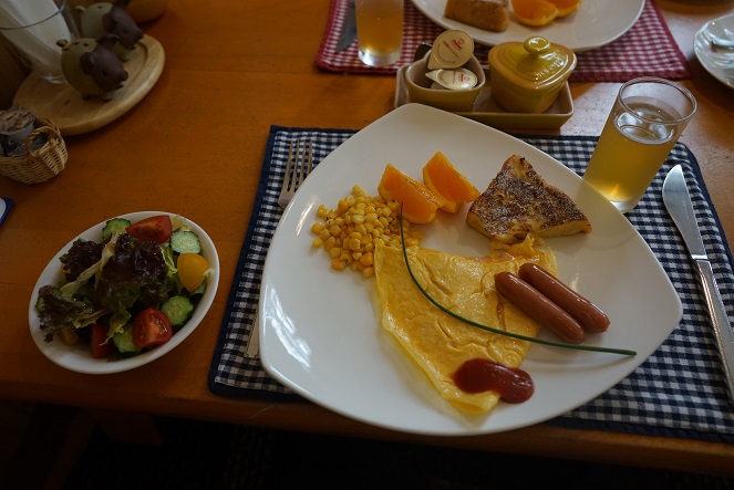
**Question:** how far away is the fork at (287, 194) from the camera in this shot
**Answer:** Roughly 50 cm.

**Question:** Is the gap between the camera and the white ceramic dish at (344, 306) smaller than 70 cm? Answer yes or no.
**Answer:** Yes.

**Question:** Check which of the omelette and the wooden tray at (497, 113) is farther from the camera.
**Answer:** The wooden tray.

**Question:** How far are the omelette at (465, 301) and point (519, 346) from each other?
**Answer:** Roughly 5 cm.

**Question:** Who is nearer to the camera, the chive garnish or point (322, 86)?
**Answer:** The chive garnish.

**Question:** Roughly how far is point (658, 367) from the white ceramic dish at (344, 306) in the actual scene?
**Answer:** Roughly 21 cm.

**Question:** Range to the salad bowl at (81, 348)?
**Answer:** Roughly 40 cm.

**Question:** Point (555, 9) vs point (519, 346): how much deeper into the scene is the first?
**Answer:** Roughly 21 cm.

